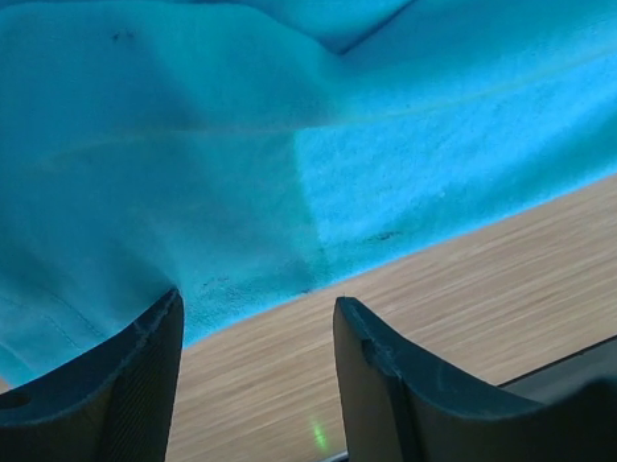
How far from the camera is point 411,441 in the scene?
72 mm

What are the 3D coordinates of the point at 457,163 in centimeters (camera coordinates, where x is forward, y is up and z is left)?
(13.8, 1.8, -3.9)

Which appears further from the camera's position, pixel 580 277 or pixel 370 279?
pixel 580 277

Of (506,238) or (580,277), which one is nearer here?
(506,238)

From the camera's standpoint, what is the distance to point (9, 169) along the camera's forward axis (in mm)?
95

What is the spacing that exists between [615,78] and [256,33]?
0.098 m

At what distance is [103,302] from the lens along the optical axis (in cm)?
13.0

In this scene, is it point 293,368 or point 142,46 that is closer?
point 142,46

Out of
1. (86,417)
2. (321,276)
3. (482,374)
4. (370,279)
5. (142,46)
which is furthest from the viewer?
(482,374)

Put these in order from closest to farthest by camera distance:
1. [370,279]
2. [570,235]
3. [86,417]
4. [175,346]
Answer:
[86,417], [175,346], [370,279], [570,235]

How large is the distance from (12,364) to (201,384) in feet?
0.259

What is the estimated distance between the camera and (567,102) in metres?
0.137

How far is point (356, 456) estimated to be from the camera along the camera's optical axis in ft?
0.367

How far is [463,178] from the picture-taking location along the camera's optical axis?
143mm

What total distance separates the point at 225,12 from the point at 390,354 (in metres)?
0.069

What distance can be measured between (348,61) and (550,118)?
0.065 metres

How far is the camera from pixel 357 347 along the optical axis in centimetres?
10.9

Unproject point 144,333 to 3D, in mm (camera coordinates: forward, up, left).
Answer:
(108, -22, 35)

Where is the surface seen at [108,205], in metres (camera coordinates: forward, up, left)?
(0.111, 0.006, 0.044)

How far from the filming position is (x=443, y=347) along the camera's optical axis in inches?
10.32

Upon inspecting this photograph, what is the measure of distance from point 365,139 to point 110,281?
0.233 feet

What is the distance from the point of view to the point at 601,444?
1.52 inches

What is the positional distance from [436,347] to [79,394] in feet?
0.686
